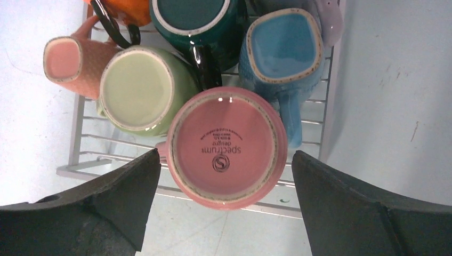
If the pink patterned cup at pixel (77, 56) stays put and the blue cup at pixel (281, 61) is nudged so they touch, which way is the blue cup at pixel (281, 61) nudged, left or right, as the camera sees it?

left

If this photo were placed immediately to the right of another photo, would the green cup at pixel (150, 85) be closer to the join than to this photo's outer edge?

yes

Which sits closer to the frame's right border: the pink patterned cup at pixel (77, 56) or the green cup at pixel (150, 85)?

the green cup

